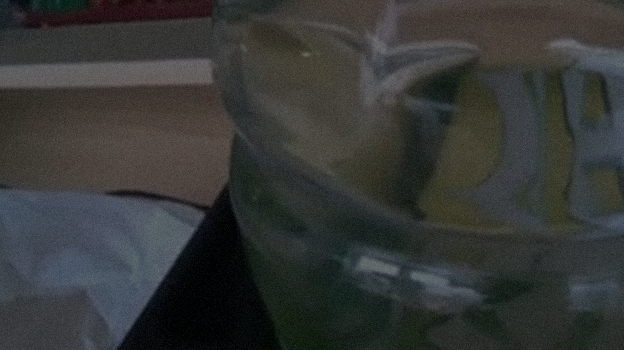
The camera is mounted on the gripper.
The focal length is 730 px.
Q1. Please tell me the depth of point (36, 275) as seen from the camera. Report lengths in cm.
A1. Close to 54.1 cm.

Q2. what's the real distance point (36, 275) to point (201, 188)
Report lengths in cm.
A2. roughly 19.6 cm

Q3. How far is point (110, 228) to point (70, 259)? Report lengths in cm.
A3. It comes to 3.5 cm.

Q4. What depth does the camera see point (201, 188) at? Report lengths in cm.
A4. Point (201, 188) sits about 70.9 cm away.

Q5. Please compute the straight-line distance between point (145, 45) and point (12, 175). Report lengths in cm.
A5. It comes to 32.1 cm.

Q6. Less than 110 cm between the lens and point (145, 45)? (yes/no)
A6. Yes.

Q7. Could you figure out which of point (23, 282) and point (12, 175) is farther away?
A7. My answer is point (12, 175).

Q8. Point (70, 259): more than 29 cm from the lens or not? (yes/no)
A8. Yes.

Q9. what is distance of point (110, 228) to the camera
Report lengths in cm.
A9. Looks like 53.0 cm.

